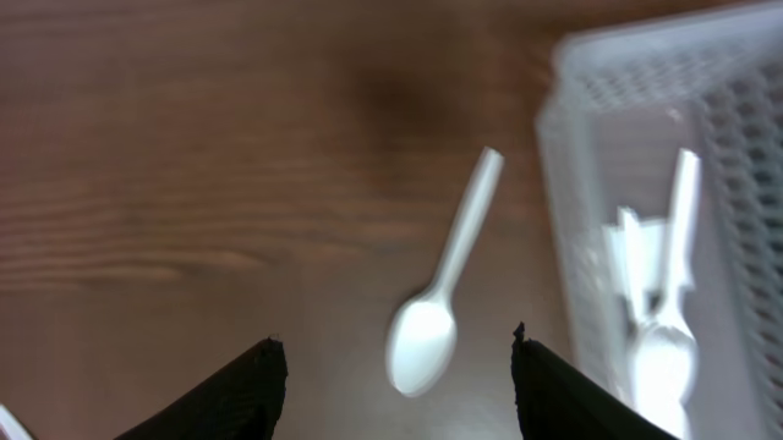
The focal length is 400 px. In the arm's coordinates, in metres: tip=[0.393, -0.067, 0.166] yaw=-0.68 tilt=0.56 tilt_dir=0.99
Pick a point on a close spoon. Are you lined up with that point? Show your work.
Close spoon: at (422, 331)
Where the gripper would land: (409, 295)
Error right in the image ≈ 0.009 m
Error up in the image ≈ -0.024 m
Image right, in the arm's axes = (cos(yaw), sin(yaw)) = (cos(-0.68), sin(-0.68)) = (0.778, -0.629)
Image up, in the arm's axes = (-sin(yaw), cos(yaw)) = (0.629, 0.778)
Move = error right × image right + error up × image up = 0.009 × (0.778, -0.629) + (-0.024) × (0.629, 0.778) = (-0.008, -0.024) m
New position = tip + move = (0.393, -0.067) + (-0.008, -0.024) = (0.385, -0.091) m
Distance to move = √((-0.008)² + (-0.024)²) = 0.025 m
Lined up (within 0.02 m)? 0.025 ≥ 0.02, so no
